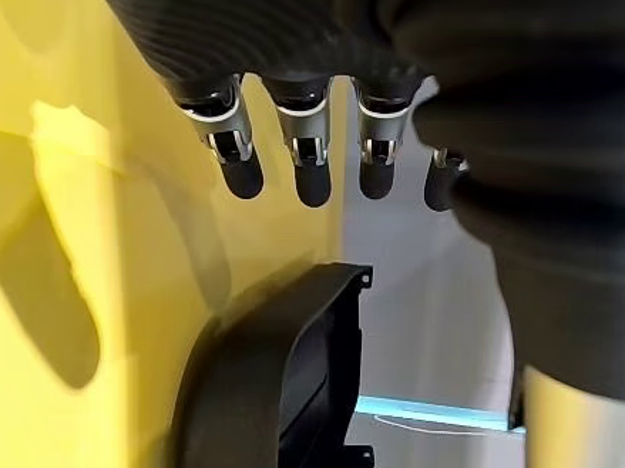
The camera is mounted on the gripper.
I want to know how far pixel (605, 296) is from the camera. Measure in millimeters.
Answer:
49 millimeters.
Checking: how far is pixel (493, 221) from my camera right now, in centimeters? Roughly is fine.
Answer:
6 centimeters.
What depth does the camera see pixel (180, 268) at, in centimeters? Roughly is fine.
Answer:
19 centimeters.
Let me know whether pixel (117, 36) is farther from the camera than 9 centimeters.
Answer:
Yep.
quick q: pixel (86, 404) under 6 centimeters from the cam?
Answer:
Nope.
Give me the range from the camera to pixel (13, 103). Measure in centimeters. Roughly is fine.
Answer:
12 centimeters.
